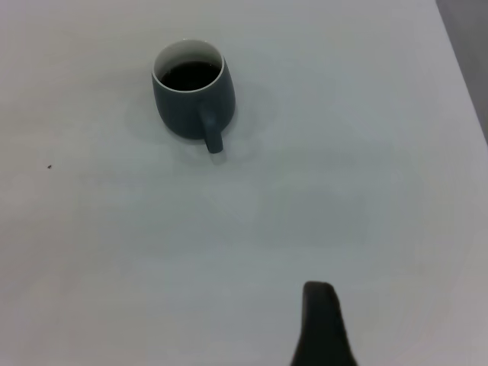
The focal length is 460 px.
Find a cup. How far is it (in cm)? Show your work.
Position in the image: (191, 96)
Edges: (183, 40), (203, 140)
Size in pixels = √((203 − 183)² + (140 − 40)²) = 102 px
Physical size ≈ 12.2 cm
Depth = focal length × physical size ÷ size in pixels = 460 × 12.2 ÷ 102 = 55.0 cm
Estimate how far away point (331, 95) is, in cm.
61.3
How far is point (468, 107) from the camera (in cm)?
60.3
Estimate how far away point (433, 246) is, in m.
0.509
